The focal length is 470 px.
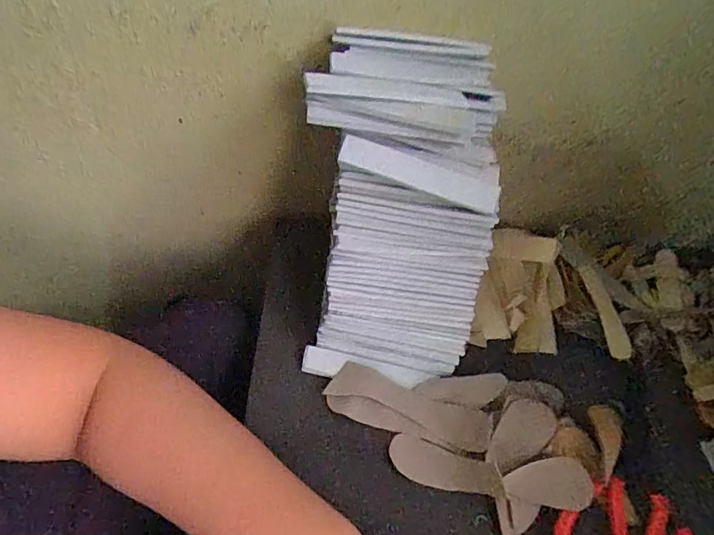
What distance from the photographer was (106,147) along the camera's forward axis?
42.2cm

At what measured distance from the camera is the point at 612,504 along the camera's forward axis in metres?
0.328

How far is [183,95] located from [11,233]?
1.002 ft

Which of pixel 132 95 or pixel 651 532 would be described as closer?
pixel 651 532

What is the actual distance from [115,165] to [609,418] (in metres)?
0.482

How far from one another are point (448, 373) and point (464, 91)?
20.6 centimetres

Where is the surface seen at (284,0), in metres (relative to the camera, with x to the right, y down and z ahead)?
(-0.049, -0.179, 0.308)

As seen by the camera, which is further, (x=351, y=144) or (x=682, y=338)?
(x=682, y=338)

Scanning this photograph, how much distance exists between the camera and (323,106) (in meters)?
0.294

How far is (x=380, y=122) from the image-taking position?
30.4 centimetres

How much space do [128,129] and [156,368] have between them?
9.01 inches

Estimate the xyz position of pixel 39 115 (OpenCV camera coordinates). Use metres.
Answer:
(-0.285, -0.137, 0.393)

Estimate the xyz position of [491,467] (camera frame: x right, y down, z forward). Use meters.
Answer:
(0.088, 0.133, 0.318)

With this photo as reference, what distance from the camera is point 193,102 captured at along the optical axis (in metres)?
0.376

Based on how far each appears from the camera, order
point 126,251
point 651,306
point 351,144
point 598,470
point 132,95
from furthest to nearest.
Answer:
point 126,251 > point 651,306 > point 132,95 > point 598,470 > point 351,144

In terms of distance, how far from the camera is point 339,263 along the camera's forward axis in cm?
33.3

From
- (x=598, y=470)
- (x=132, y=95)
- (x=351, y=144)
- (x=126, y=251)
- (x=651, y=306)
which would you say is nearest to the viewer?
(x=351, y=144)

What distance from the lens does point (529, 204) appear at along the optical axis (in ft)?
1.513

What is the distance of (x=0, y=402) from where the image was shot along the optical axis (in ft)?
0.813

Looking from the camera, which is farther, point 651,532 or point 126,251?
point 126,251

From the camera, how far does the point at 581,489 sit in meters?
0.326

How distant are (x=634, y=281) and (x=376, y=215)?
0.267m

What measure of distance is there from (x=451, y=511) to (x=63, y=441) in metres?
0.251
